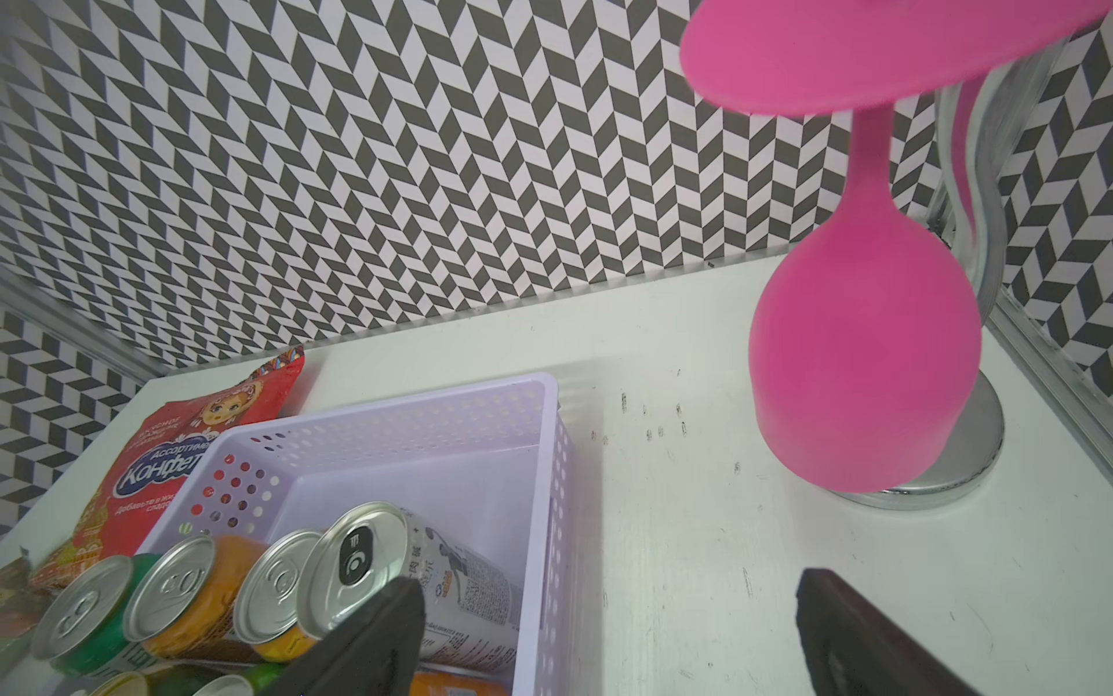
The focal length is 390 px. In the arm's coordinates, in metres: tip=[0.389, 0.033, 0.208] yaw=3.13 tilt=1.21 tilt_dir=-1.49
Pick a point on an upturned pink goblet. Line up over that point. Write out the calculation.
Upturned pink goblet: pixel (868, 361)
Going straight down, the gripper lands at: (666, 677)
Error right in the picture ≈ 0.090 m
Error up in the picture ≈ 0.058 m
Picture right, in the arm's axes = (cos(yaw), sin(yaw)) = (cos(3.13), sin(3.13)) = (-1.000, 0.012)
Picture up, in the arm's axes = (-sin(yaw), cos(yaw)) = (-0.012, -1.000)
Move = error right × picture right + error up × picture up = 0.090 × (-1.000, 0.012) + 0.058 × (-0.012, -1.000) = (-0.091, -0.057) m
New position = tip + move = (0.389, 0.033) + (-0.091, -0.057) = (0.298, -0.024) m
Distance to move = √((-0.091)² + (-0.057)²) = 0.107 m
Lined up already (within 0.02 m)? 0.107 ≥ 0.02, so no
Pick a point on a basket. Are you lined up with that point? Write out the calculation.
Basket: pixel (391, 433)
Going straight down, the gripper lands at: (666, 677)
Error right in the picture ≈ -0.224 m
Error up in the picture ≈ 0.167 m
Picture right, in the arm's axes = (cos(yaw), sin(yaw)) = (cos(3.13), sin(3.13)) = (-1.000, 0.012)
Picture up, in the arm's axes = (-sin(yaw), cos(yaw)) = (-0.012, -1.000)
Move = error right × picture right + error up × picture up = -0.224 × (-1.000, 0.012) + 0.167 × (-0.012, -1.000) = (0.222, -0.170) m
New position = tip + move = (0.389, 0.033) + (0.222, -0.170) = (0.611, -0.137) m
Distance to move = √(0.222² + (-0.170)²) = 0.280 m
Lined up (within 0.02 m)? 0.280 ≥ 0.02, so no
